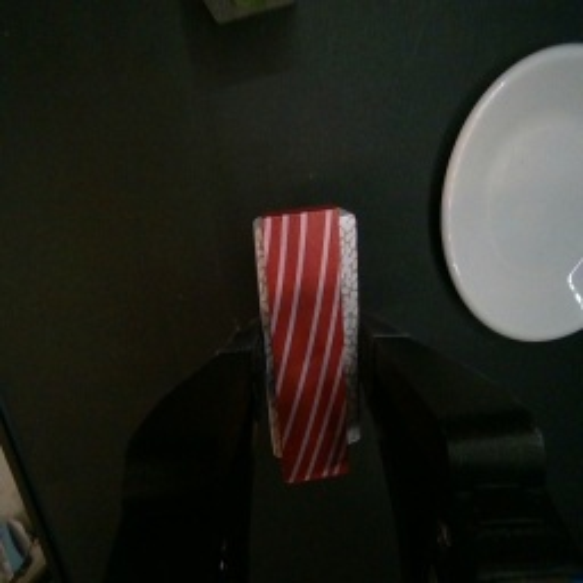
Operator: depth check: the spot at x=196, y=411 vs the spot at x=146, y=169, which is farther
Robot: spot at x=146, y=169
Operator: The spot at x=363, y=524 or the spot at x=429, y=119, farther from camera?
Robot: spot at x=363, y=524
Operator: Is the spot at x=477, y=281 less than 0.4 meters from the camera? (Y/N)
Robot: Y
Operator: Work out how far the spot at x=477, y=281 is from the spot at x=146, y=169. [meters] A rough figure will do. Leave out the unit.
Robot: 0.18
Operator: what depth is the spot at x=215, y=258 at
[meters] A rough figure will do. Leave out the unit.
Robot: 0.19
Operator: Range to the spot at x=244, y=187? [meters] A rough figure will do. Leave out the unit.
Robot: 0.18
